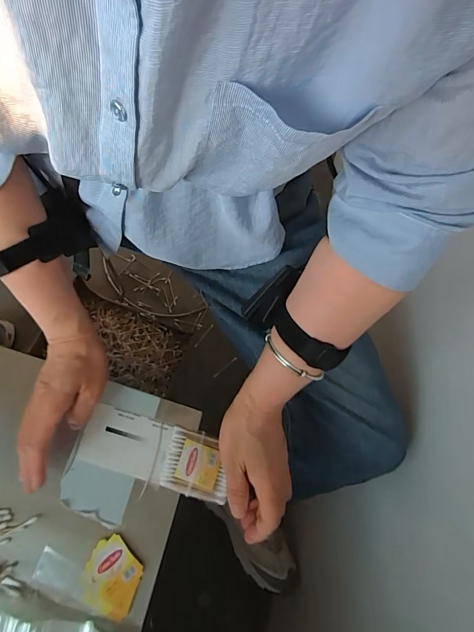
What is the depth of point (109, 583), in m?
0.381
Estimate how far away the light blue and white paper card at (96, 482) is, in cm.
41.8
